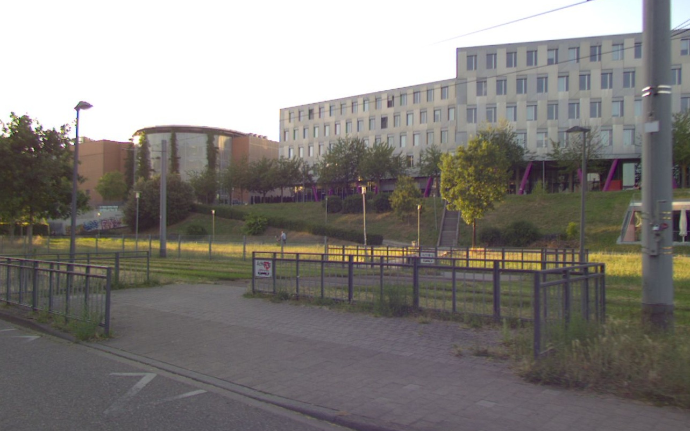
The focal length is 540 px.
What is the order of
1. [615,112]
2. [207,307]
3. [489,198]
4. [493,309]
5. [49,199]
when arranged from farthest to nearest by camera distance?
[615,112] > [489,198] > [49,199] > [207,307] > [493,309]

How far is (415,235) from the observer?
63.0 meters

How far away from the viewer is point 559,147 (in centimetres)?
6612

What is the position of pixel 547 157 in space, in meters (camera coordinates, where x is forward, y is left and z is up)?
(67.82, -25.51, 7.16)

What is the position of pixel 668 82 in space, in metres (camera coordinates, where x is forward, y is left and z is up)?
(6.20, -3.73, 1.49)

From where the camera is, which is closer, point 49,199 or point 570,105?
point 49,199

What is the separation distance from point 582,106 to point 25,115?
234 ft

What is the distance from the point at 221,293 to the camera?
41.5ft

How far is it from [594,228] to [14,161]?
167ft

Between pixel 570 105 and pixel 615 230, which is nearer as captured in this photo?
pixel 615 230

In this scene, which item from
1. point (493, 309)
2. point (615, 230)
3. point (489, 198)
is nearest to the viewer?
point (493, 309)

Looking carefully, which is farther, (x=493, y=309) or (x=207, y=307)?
(x=207, y=307)

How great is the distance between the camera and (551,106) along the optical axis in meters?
73.9

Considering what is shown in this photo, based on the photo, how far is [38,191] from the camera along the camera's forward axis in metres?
15.6

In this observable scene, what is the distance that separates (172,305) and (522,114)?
234 ft

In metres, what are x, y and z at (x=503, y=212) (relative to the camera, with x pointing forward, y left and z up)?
(62.50, -18.40, 0.31)

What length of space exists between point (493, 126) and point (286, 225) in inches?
1254

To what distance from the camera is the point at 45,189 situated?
15.7 m

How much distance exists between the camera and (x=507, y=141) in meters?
74.7

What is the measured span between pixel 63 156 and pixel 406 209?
170 feet

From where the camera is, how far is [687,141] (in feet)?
190

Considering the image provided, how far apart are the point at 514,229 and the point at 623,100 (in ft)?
103

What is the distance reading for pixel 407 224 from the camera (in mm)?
66761
